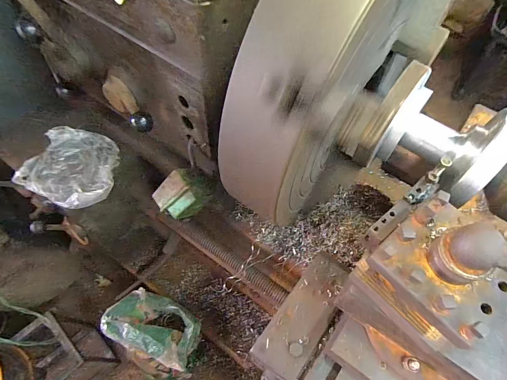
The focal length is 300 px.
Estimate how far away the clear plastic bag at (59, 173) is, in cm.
75.7
